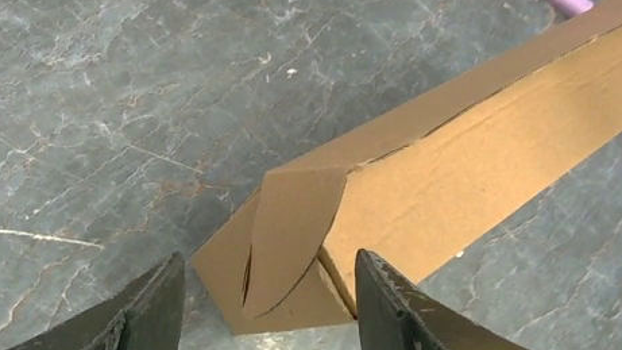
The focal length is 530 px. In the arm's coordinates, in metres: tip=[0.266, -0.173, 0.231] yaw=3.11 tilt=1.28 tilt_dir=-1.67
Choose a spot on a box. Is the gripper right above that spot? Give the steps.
Box: pixel (427, 176)
Going straight down, the gripper lands at: (242, 288)
Offset right in the image ≈ 0.075 m
Offset up in the image ≈ 0.049 m
Image right, in the arm's axes = (cos(yaw), sin(yaw)) = (cos(3.11), sin(3.11)) = (-1.000, 0.032)
Image up, in the arm's axes = (-sin(yaw), cos(yaw)) = (-0.032, -1.000)
Move = offset right × image right + offset up × image up = 0.075 × (-1.000, 0.032) + 0.049 × (-0.032, -1.000) = (-0.077, -0.047) m
Goal = tip + move = (0.266, -0.173) + (-0.077, -0.047) = (0.189, -0.220) m
Distance to move = √((-0.077)² + (-0.047)²) = 0.090 m
Lined up (within 0.02 m)? 0.090 ≥ 0.02, so no
